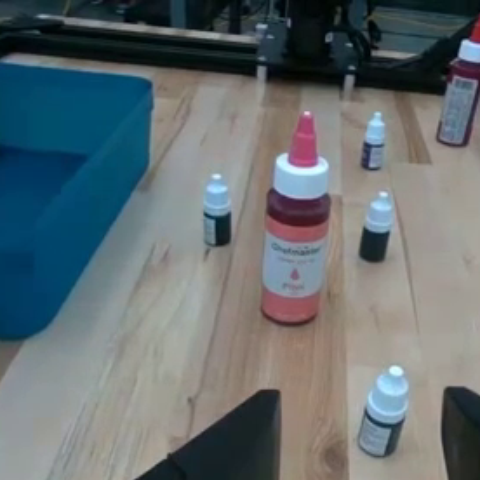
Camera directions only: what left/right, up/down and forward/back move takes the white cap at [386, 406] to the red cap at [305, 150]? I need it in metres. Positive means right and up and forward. -0.037, +0.123, +0.031
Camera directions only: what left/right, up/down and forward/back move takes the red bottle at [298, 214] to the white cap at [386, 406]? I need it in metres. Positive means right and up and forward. +0.041, -0.093, -0.040
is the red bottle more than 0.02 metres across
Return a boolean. True
